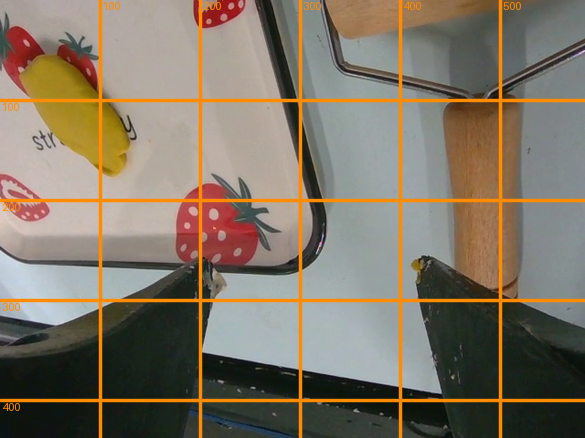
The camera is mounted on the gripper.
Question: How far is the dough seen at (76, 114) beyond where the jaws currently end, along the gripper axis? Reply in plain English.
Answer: The remaining forward travel before the fingers are even with the dough seen at (76, 114) is 5.1 inches.

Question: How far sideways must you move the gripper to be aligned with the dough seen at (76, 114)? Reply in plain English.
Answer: The lateral shift required before the jaws line up with the dough seen at (76, 114) is 6.0 inches to the left.

